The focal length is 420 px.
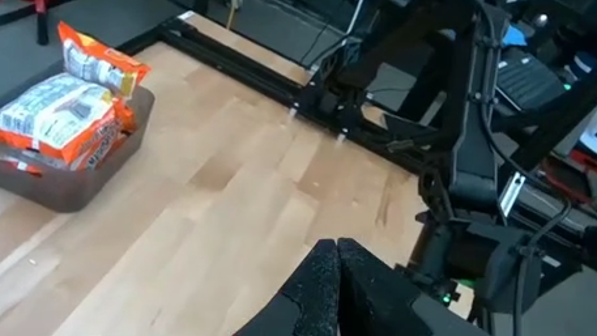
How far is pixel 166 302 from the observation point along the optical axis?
0.465 metres

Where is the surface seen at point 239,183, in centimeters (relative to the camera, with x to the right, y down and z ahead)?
(-9.0, 2.4, 64.7)

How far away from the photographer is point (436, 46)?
1.169m

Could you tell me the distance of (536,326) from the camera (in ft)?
6.289

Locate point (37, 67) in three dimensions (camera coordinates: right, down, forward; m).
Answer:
(-1.222, -0.470, 1.959)

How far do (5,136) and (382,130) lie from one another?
2.148ft

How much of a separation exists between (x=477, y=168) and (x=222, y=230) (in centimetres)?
32.7

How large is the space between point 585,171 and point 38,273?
3.513 m

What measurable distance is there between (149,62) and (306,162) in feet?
1.150

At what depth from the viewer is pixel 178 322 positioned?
454 mm

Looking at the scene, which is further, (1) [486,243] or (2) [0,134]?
(2) [0,134]

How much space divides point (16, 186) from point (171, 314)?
0.771 feet

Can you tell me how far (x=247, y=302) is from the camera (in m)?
0.503

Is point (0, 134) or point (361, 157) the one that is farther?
point (361, 157)

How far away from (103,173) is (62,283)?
5.76 inches

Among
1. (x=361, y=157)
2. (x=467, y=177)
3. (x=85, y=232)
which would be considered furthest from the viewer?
(x=361, y=157)

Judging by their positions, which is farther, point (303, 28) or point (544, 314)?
point (303, 28)

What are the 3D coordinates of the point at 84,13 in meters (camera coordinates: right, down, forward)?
(-1.234, -0.886, 2.427)

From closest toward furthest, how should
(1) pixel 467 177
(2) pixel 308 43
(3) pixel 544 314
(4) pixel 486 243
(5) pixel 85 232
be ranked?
(4) pixel 486 243 → (1) pixel 467 177 → (5) pixel 85 232 → (3) pixel 544 314 → (2) pixel 308 43

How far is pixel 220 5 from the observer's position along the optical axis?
2.908 meters

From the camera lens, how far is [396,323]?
0.063 meters

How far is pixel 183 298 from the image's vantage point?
0.477 m

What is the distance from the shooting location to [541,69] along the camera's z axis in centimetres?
135.6
